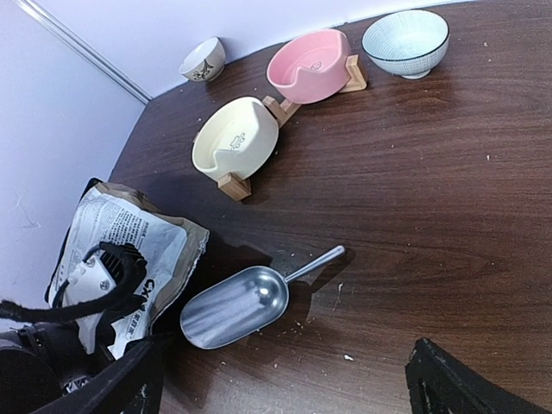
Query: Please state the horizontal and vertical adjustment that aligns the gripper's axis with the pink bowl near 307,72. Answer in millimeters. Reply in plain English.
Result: The alignment correction needed for the pink bowl near 307,72 in the gripper's own frame is 30 mm right and 102 mm up.
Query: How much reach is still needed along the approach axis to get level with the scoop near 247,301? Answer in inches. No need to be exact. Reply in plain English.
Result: Moving straight along its axis, the tool tip reaches the level of the scoop near 247,301 after 6 in.
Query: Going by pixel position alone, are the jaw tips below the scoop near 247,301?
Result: Yes.
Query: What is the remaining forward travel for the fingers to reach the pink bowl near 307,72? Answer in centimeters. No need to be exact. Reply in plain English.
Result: The remaining forward travel before the fingers are even with the pink bowl near 307,72 is 31 cm.
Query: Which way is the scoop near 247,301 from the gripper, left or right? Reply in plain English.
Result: Measured against the claw, the scoop near 247,301 lies left.
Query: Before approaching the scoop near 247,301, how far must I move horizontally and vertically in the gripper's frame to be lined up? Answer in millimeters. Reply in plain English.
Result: In the gripper frame, pointing the fingers straight at the scoop near 247,301 calls for a shift of 35 mm left and 114 mm down.
